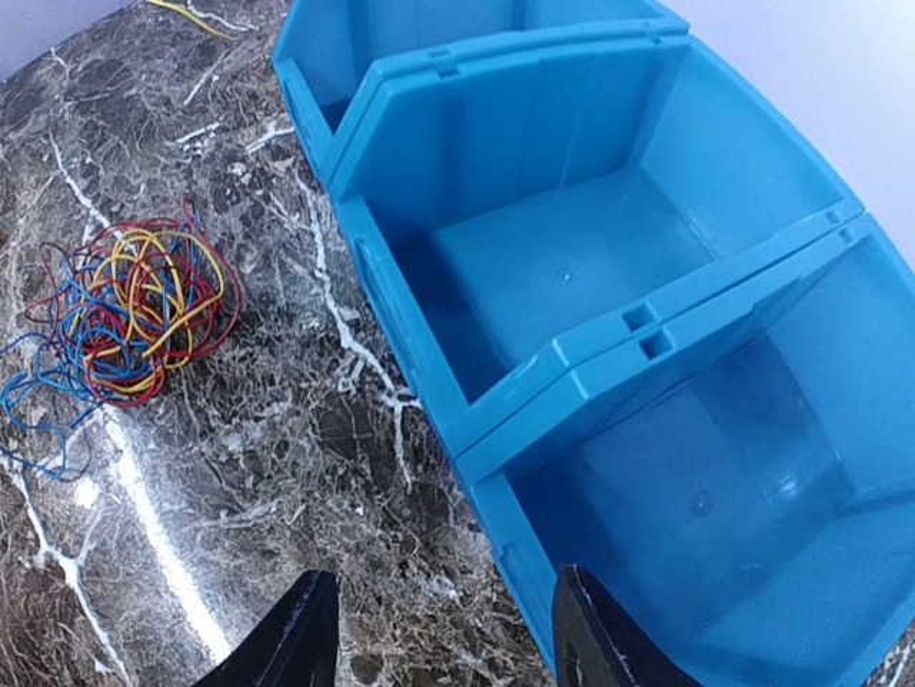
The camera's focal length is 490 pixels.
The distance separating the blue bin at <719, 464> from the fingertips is 8 inches.
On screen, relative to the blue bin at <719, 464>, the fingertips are lower.
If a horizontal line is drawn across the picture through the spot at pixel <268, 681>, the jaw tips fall above it.
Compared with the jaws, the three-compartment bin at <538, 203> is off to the right.
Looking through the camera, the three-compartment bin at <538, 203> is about 12 inches away.
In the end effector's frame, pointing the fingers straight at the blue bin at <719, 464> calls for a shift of 6 inches right and 3 inches down.
